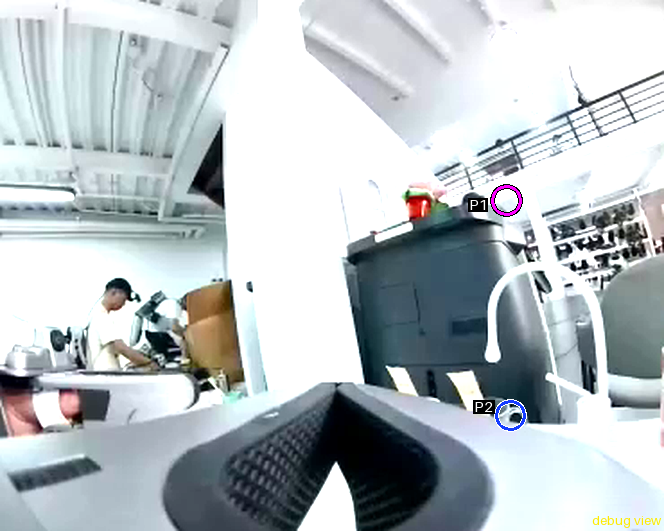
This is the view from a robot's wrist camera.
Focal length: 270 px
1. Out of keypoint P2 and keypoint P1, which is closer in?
Keypoint P2
